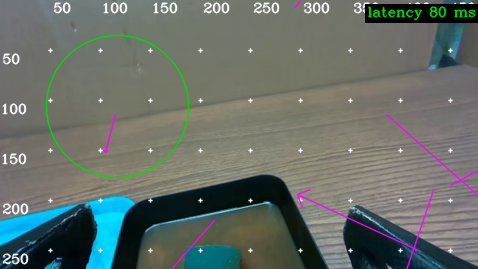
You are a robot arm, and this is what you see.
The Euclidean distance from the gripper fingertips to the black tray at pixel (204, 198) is 0.231 m.
